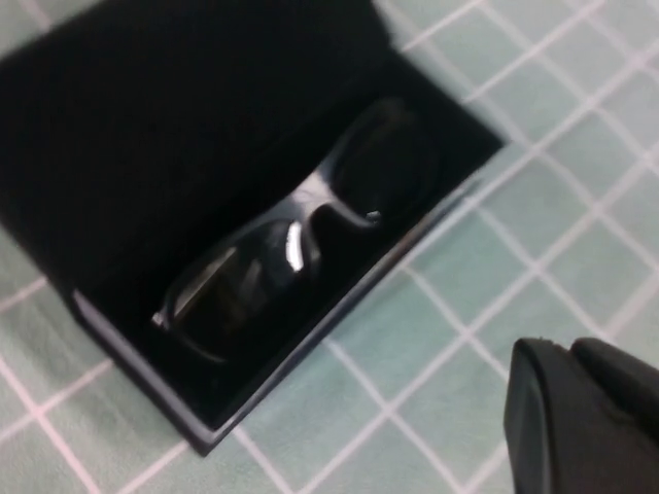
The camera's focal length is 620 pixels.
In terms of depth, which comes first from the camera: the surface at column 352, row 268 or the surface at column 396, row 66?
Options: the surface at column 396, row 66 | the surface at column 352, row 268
the surface at column 352, row 268
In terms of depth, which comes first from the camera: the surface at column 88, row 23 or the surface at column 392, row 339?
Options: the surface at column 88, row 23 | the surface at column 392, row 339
the surface at column 88, row 23
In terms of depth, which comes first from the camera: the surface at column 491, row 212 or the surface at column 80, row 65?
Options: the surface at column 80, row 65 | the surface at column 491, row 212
the surface at column 80, row 65
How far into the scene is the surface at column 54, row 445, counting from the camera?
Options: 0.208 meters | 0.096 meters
0.208 meters
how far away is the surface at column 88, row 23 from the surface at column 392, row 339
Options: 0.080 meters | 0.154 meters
0.154 meters
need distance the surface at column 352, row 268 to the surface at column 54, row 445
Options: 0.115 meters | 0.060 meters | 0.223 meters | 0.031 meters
0.115 meters
